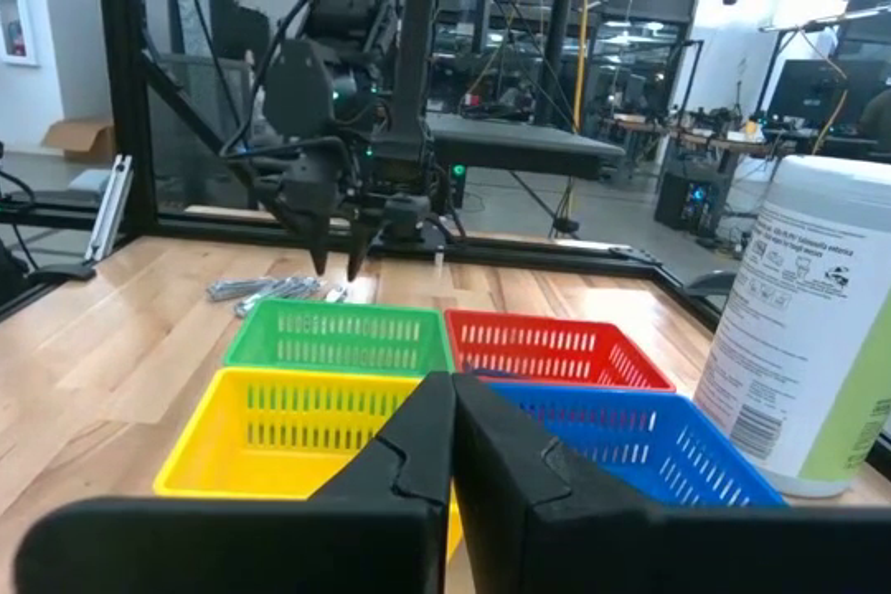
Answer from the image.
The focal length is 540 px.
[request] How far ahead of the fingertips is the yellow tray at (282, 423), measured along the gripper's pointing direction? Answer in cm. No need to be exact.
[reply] 20 centimeters
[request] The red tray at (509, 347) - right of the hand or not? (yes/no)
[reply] Yes
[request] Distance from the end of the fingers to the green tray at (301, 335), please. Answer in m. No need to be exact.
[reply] 0.35 meters
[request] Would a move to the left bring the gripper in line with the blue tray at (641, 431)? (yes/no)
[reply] No
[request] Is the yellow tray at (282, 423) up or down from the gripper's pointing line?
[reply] Down
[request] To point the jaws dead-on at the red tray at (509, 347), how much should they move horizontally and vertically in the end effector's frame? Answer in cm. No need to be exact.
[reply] 7 centimeters to the right, 14 centimeters down
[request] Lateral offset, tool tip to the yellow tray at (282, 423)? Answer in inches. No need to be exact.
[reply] 4 inches to the left
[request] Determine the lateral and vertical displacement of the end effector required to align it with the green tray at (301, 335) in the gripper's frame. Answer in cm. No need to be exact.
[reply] 10 centimeters to the left, 13 centimeters down
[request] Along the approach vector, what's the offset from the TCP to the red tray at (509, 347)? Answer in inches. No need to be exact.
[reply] 13 inches
